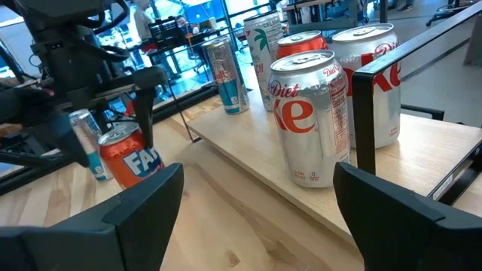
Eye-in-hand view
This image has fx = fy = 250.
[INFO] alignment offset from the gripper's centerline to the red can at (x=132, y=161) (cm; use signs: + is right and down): [-14.2, 8.2]
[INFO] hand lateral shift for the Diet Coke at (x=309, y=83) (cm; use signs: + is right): 4.2
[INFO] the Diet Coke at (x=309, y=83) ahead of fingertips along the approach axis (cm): 9.8
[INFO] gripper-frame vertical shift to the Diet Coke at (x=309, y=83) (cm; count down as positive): -2.5
